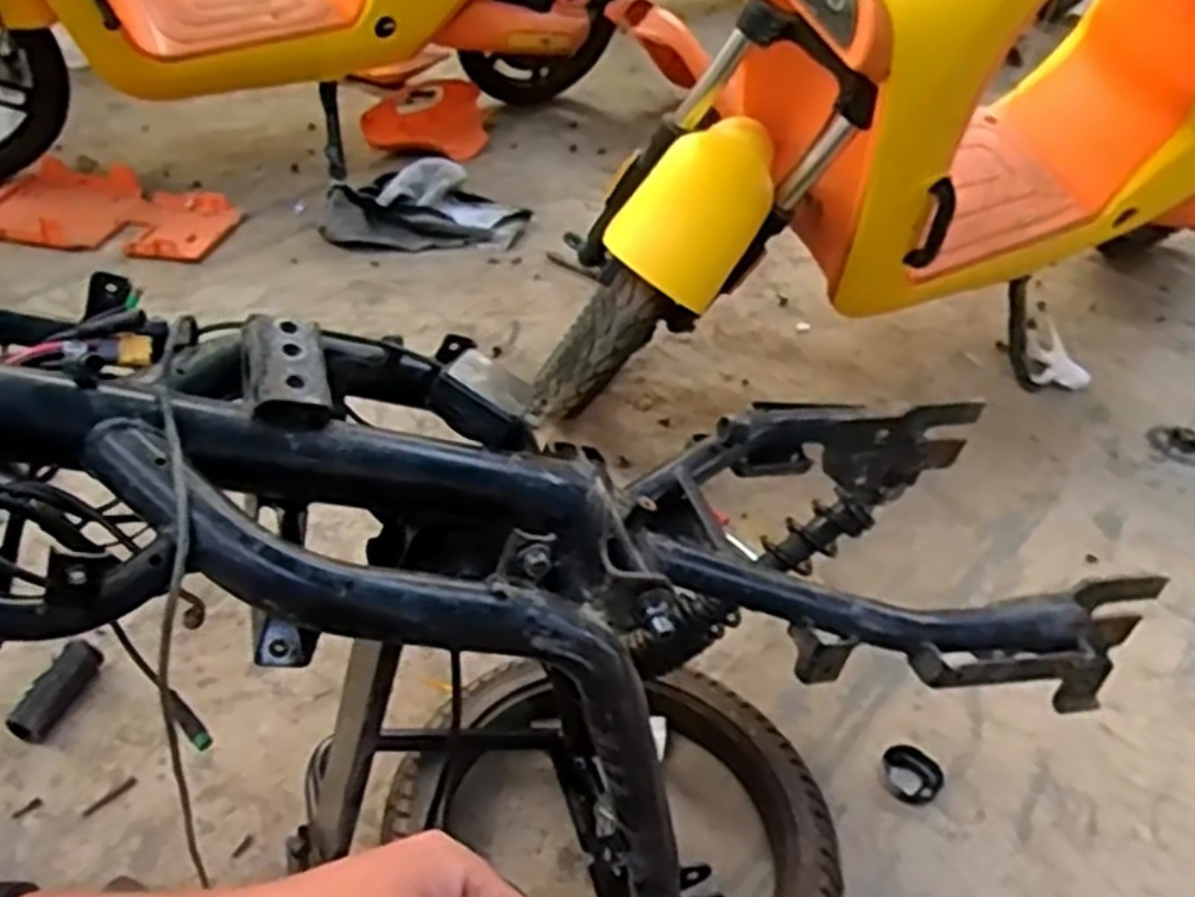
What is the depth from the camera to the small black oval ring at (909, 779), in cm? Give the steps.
Opposite edges: (882, 775), (943, 775)
Physical span across the line of sight ≈ 5.6 cm
Apparent span = 943 − 882 = 61 px
Focal length ≈ 970 px
Distance = focal length × physical span / apparent span = 970 × 5.6 / 61 = 89.0 cm
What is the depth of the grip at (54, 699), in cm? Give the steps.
Opposite edges: (94, 646), (15, 738)
Physical span across the line of sight ≈ 10.8 cm
Apparent span = √((94 − 15)² + (738 − 646)²) = 121 px
Distance = focal length × physical span / apparent span = 970 × 10.8 / 121 = 86.6 cm
